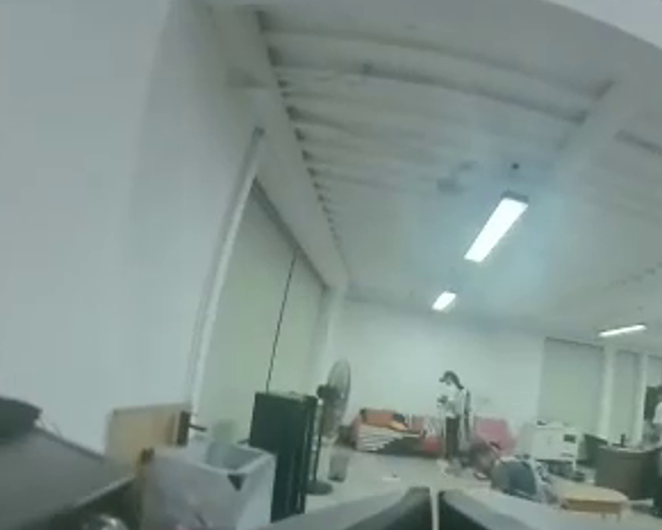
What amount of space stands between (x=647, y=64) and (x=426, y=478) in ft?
15.598

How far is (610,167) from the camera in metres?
1.865

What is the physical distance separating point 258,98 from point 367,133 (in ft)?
2.582

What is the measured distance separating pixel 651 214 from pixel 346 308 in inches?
197.59

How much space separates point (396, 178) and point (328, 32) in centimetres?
139.3

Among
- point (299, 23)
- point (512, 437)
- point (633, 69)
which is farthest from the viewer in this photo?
point (512, 437)

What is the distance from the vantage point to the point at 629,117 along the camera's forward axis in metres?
1.281

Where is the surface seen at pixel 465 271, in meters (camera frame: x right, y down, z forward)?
(1.824, 0.060, 4.478)

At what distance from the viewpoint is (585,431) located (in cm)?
469.1

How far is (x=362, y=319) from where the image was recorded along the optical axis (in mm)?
6197

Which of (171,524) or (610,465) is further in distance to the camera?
(610,465)

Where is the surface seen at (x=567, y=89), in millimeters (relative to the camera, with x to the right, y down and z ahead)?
(1207, -1028, 1519)

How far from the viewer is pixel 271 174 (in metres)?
2.837

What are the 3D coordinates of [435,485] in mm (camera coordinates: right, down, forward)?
(1196, 2781, 3601)

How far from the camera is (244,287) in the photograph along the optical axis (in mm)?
2993

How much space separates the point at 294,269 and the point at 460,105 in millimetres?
2797

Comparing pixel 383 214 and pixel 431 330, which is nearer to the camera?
pixel 383 214

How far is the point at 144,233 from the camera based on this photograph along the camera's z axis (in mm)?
1530

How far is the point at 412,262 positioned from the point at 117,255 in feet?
12.756

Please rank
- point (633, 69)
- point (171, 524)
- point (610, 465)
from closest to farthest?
1. point (633, 69)
2. point (171, 524)
3. point (610, 465)

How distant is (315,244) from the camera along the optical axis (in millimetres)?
4191

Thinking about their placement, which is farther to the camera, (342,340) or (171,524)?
(342,340)

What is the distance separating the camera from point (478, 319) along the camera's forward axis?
5.787 metres
